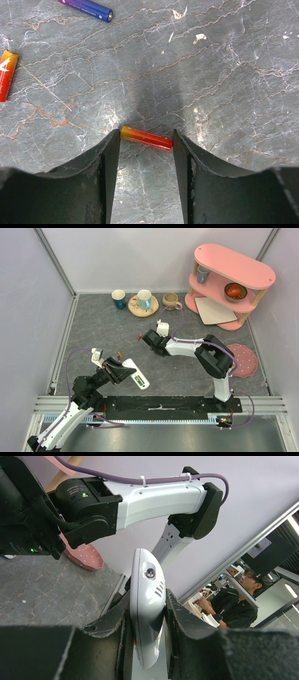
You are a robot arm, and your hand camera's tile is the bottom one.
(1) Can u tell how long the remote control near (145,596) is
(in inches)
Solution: 3.0 in end to end.
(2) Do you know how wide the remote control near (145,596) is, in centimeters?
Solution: Somewhere near 2.1 cm.
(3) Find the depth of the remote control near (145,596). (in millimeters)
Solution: Its depth is about 100 mm.
